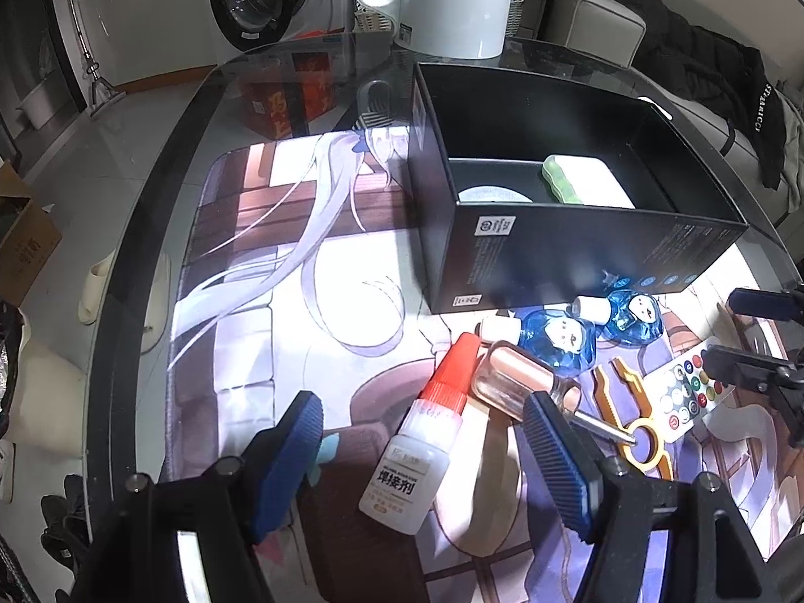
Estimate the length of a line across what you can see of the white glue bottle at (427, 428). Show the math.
True span ≈ 2.0 cm
Endpoints: (405, 417), (454, 441)
Apparent span = √((454 - 405)² + (441 - 417)²) = 55 px
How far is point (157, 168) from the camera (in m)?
0.220
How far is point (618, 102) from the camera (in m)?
0.179
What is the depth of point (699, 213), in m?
0.161
